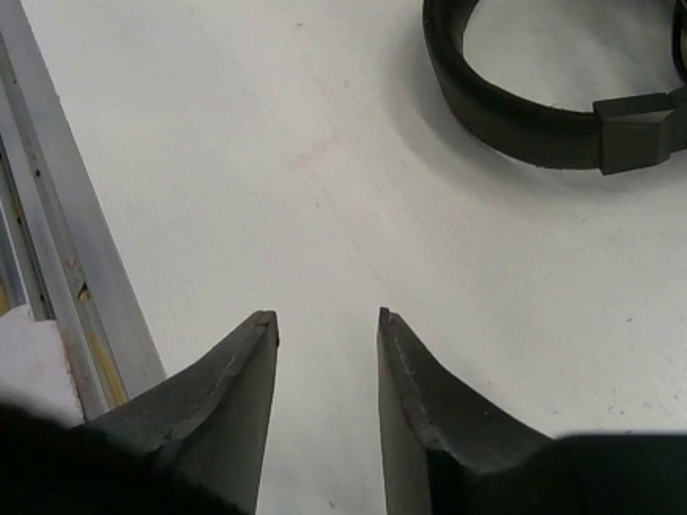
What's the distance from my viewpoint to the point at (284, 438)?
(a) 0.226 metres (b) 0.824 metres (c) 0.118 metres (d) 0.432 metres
(a)
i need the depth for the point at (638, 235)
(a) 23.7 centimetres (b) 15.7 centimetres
(a)
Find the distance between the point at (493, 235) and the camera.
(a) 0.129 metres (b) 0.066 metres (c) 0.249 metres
(c)
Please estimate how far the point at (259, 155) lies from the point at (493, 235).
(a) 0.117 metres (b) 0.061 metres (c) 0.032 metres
(a)
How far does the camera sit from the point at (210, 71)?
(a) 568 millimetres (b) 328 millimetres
(b)
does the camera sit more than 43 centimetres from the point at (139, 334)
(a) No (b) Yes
(a)
